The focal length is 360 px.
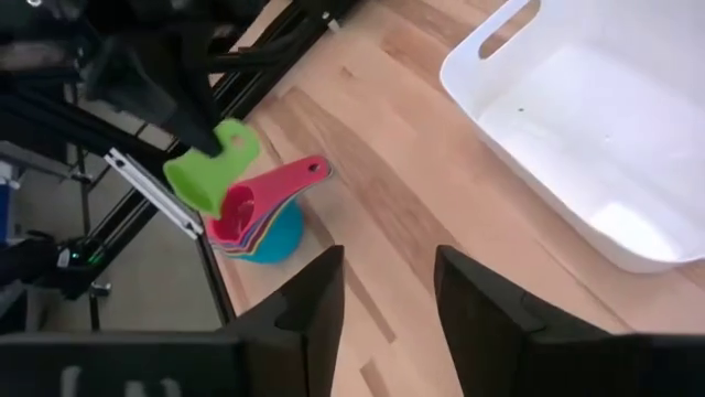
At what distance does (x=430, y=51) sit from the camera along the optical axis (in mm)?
388

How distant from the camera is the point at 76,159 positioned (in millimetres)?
2790

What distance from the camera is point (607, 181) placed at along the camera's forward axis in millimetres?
254

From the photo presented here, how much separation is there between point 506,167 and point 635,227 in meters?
0.10

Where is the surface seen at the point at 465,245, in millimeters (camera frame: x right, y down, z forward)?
(89, 36, 294)

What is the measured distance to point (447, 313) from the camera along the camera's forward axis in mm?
91

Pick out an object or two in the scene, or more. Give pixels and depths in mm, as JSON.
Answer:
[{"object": "green measuring cup", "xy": [212, 167], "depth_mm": 246}]

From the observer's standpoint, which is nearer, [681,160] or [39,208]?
[681,160]

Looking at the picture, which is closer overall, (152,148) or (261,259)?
(261,259)

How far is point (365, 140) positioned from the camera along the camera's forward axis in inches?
15.37

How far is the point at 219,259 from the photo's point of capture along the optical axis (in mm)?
438

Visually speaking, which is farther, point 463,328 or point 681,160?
point 681,160

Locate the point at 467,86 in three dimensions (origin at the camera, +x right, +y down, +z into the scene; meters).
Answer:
(0.088, -0.092, 0.284)

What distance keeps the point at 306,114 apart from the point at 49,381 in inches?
17.40

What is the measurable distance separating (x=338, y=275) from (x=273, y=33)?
1.763 ft

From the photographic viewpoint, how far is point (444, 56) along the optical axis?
14.78 inches

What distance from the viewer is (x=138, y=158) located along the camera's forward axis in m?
0.47

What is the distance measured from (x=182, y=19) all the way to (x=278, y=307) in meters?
0.22
